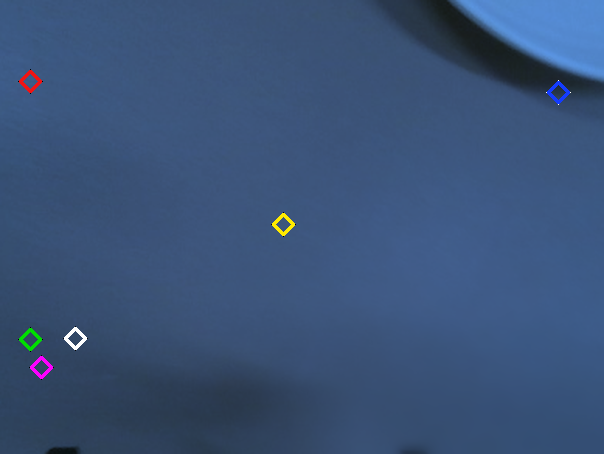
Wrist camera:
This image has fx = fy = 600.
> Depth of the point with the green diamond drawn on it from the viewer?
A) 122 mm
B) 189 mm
B)
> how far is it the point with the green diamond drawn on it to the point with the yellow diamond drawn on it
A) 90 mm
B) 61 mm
A)
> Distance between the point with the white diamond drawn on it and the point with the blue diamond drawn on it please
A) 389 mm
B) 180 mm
B)
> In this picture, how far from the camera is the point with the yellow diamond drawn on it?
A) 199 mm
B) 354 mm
A)
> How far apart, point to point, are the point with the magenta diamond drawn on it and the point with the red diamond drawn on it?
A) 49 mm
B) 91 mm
B)
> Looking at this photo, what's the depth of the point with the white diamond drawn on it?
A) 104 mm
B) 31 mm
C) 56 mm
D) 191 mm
D)
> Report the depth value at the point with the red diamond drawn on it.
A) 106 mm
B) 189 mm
B)
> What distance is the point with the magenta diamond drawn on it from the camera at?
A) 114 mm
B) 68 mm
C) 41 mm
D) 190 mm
D)
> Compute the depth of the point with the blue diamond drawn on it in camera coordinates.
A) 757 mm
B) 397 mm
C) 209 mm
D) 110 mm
C)
